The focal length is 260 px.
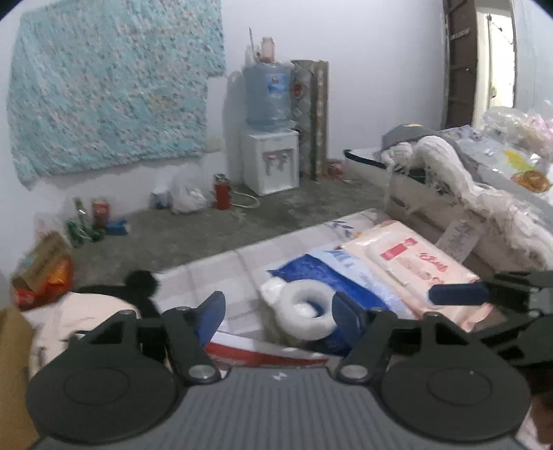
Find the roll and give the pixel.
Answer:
[304, 311]

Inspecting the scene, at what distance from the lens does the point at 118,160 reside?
1176mm

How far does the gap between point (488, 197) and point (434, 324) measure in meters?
0.282

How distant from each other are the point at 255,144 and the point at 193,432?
4.334 ft

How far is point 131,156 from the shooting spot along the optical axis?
3.950ft

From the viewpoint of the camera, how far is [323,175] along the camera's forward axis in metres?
1.586

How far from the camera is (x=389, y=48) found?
1502mm

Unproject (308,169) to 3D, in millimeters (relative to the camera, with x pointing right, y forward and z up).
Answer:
(159, 1532, 401)

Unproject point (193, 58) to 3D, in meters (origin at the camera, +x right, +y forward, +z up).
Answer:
(-0.492, 1.111, 0.983)

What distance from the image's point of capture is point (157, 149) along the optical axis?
126.2cm

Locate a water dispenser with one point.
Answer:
[269, 138]

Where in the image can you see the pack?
[328,276]

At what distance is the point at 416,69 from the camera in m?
1.688

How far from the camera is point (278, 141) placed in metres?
1.280

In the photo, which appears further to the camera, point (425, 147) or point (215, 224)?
point (215, 224)

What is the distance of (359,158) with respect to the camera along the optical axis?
1.533 feet

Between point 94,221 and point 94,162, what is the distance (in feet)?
1.096

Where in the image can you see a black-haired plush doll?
[86, 311]

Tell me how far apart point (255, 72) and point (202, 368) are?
1424mm

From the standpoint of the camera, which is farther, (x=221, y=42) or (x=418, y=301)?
(x=221, y=42)

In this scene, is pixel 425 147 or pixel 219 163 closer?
pixel 425 147
